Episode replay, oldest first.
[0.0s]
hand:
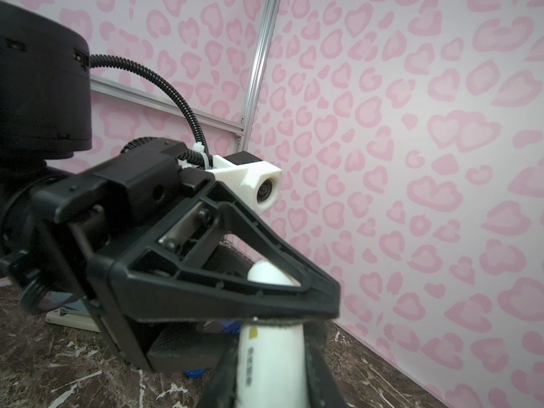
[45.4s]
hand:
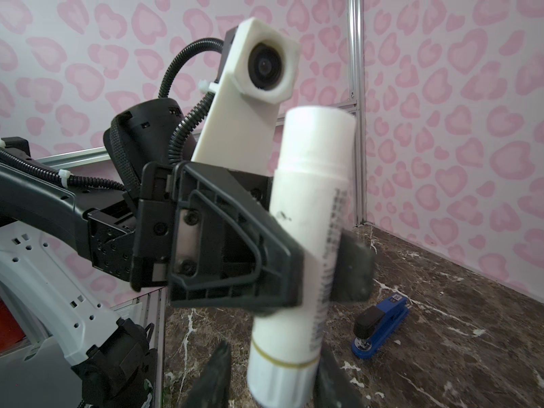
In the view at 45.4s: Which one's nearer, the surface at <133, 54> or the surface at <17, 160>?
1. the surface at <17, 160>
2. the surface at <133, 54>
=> 1
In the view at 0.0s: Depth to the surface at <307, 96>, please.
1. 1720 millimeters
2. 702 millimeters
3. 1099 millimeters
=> 2
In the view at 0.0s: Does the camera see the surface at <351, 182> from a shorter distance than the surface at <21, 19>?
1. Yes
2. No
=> 2
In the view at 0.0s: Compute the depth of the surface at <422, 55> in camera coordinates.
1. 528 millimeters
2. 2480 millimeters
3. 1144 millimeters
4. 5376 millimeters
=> 1
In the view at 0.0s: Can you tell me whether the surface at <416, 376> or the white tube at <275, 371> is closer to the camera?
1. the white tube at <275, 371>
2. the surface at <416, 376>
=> 1
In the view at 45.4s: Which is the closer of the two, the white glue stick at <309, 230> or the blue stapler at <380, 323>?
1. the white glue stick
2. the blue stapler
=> 1
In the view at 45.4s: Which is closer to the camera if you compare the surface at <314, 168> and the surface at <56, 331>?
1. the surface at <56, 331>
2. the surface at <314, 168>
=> 2
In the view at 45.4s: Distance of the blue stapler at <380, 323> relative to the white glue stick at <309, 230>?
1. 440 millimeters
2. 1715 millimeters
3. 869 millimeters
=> 1
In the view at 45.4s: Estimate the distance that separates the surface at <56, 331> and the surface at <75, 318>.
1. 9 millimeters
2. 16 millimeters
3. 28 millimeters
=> 3
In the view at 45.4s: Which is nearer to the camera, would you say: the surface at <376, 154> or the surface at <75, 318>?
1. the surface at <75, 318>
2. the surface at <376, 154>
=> 1
